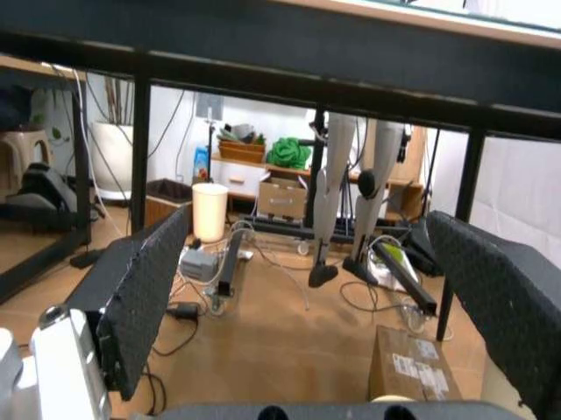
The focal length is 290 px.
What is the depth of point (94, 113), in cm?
264.4
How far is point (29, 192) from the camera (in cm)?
165.9
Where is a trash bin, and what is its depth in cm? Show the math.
Pixel: (209, 196)
Edges: (194, 212), (225, 212)
Apparent size = 225 - 194 = 31 px
Real size ~ 21.5 cm
Distance from the camera = focal length * real size / apparent size = 290 * 21.5 / 31 = 201.1 cm
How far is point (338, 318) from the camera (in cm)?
144.8
